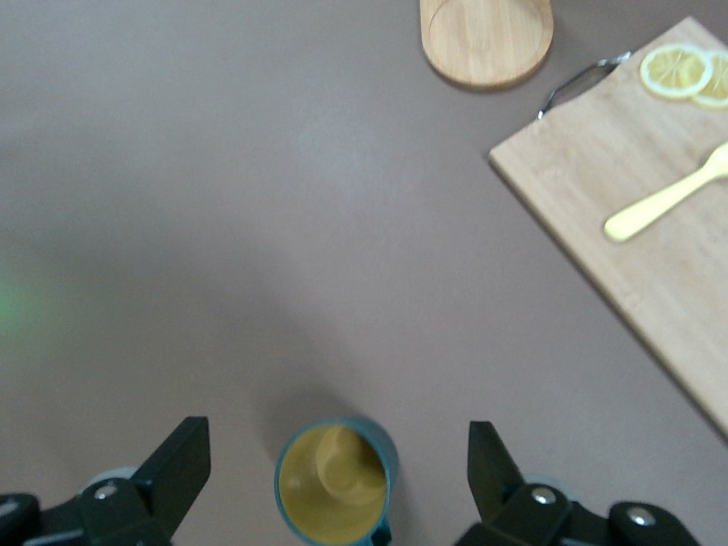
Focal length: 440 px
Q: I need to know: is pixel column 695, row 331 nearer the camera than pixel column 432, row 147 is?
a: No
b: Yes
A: b
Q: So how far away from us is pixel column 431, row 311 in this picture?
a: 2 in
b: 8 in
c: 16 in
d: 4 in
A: c
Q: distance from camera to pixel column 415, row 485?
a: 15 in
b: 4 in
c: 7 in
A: a
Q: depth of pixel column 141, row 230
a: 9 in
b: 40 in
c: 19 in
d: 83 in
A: c
